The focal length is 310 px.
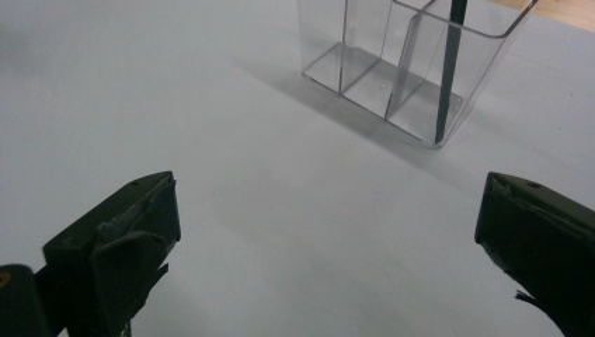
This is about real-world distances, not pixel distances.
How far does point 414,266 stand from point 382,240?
0.021 metres

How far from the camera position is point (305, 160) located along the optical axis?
0.687 ft

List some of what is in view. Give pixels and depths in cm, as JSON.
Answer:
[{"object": "thin-handled spoon", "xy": [448, 69], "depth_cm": 15.9}]

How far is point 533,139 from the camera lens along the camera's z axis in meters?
0.207

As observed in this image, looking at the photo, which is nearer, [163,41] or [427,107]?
[427,107]

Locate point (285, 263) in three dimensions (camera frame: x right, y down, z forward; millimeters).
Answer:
(-6, 54, 173)

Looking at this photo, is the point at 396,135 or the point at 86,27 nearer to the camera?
the point at 396,135

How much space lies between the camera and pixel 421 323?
0.153m

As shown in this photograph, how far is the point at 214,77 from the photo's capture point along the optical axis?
0.858 feet

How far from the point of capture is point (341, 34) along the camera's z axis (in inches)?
7.61

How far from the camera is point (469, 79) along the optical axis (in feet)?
0.508

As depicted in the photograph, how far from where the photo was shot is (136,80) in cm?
26.6

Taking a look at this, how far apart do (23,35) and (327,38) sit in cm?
32.4

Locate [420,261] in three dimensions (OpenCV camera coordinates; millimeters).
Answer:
(68, 52, 169)

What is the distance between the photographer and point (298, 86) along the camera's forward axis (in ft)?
0.819

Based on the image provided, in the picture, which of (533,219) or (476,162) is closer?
(533,219)

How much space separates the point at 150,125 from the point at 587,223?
0.817 feet
